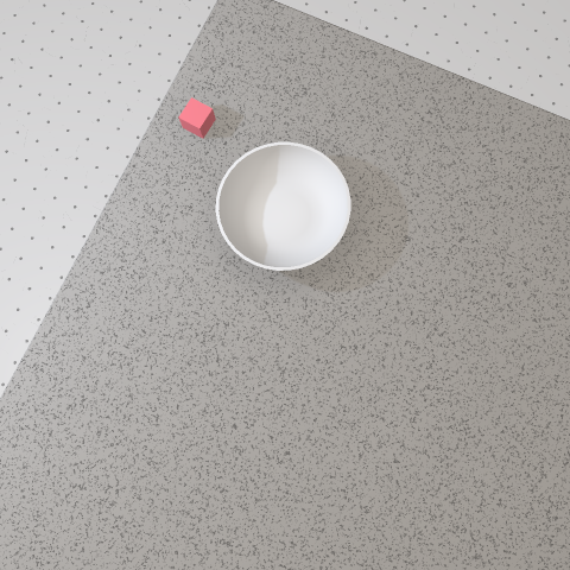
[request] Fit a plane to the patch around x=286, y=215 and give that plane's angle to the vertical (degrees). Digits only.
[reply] 90
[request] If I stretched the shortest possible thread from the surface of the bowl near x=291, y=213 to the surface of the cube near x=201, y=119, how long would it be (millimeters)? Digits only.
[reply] 56
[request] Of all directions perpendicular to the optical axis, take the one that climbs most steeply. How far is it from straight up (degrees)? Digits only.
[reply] 76
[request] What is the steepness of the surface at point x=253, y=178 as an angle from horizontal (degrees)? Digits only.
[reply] 40
